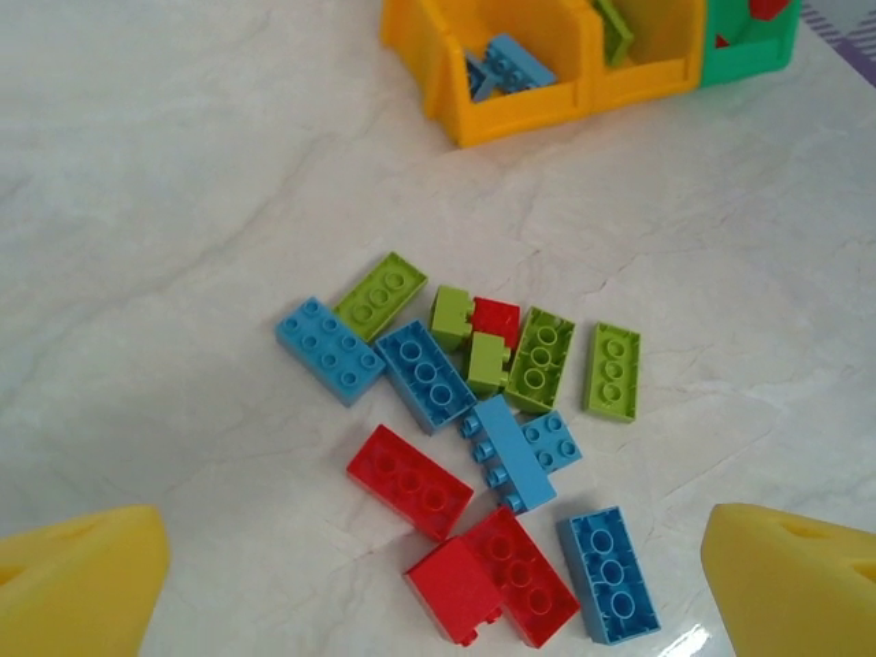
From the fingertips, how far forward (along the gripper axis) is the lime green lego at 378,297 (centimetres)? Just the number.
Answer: 26
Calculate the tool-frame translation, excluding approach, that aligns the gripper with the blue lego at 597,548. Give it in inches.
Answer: 4 to the right, 7 down
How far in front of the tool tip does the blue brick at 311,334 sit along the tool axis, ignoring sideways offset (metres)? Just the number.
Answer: 0.21
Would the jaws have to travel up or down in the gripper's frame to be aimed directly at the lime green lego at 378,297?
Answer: down
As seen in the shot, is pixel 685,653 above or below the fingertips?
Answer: below
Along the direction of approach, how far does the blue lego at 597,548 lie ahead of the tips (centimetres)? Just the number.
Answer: 15
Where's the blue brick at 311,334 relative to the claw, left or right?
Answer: left
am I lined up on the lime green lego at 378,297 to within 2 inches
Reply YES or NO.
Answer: NO
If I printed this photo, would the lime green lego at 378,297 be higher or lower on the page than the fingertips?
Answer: higher
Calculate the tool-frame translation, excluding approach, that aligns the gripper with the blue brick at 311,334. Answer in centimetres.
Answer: 7 to the left, 7 down
